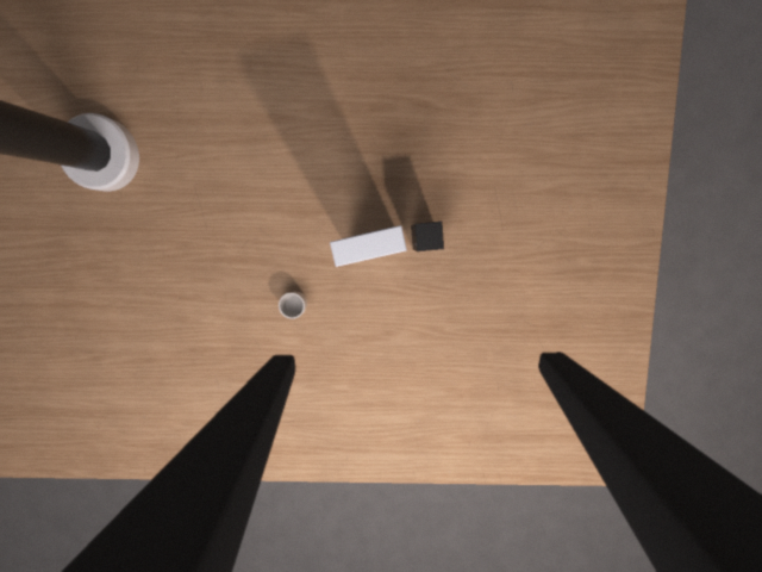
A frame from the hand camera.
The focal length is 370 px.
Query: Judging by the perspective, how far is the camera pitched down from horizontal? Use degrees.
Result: 82 degrees
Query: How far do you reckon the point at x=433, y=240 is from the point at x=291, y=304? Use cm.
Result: 20.7 centimetres
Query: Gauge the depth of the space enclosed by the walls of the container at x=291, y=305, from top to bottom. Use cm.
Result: 2.1 centimetres
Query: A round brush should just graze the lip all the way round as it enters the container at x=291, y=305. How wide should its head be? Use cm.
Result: 2.9 centimetres
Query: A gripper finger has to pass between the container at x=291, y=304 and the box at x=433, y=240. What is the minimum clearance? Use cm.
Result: 15.2 centimetres
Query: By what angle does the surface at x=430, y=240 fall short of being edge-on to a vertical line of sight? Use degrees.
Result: 90 degrees
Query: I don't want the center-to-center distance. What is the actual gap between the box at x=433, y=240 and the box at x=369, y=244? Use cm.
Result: 1.6 centimetres
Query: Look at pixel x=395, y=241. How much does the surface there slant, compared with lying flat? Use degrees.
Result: 0 degrees
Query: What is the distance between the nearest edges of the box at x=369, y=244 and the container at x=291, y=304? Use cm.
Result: 8.0 centimetres
